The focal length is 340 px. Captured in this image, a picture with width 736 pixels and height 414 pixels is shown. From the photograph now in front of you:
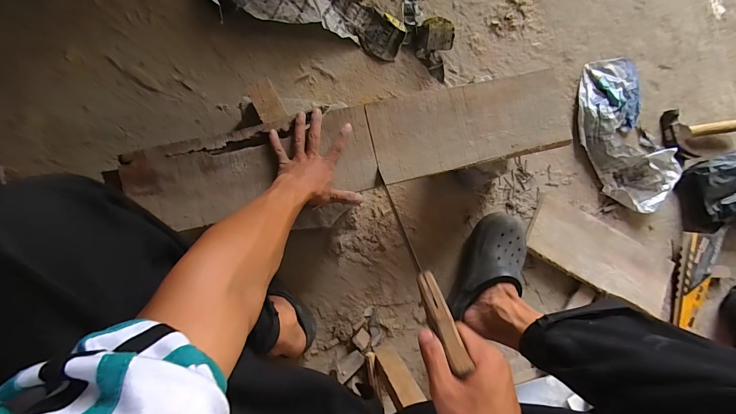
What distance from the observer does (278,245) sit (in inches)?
13.49

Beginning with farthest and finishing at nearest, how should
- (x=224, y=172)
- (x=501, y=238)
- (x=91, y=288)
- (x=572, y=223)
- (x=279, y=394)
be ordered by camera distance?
(x=572, y=223) → (x=501, y=238) → (x=224, y=172) → (x=279, y=394) → (x=91, y=288)

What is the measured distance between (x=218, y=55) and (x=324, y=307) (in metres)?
0.562

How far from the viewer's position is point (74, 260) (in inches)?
8.28

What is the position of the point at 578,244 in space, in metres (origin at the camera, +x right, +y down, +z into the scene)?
(0.468, 0.083, 0.750)

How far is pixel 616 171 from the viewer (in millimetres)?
785

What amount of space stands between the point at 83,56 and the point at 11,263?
679 millimetres

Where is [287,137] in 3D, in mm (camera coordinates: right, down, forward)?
(-137, -118, 575)

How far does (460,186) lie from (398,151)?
0.684ft

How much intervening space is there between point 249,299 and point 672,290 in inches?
38.13

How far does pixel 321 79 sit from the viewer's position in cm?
72.1

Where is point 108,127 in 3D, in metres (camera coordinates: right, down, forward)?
(-0.507, -0.155, 0.660)

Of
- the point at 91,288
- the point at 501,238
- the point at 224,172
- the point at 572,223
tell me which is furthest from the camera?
the point at 572,223

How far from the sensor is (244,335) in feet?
0.797

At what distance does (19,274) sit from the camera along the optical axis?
0.655 ft

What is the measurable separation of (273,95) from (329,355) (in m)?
0.505

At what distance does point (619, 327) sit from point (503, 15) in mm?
700

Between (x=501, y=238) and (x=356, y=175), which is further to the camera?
(x=501, y=238)

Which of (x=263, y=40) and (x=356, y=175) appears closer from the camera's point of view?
(x=356, y=175)

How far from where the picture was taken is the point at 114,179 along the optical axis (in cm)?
55.0

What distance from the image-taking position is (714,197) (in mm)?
765

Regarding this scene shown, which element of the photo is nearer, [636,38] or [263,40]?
[263,40]

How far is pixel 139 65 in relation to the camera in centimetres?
68.0
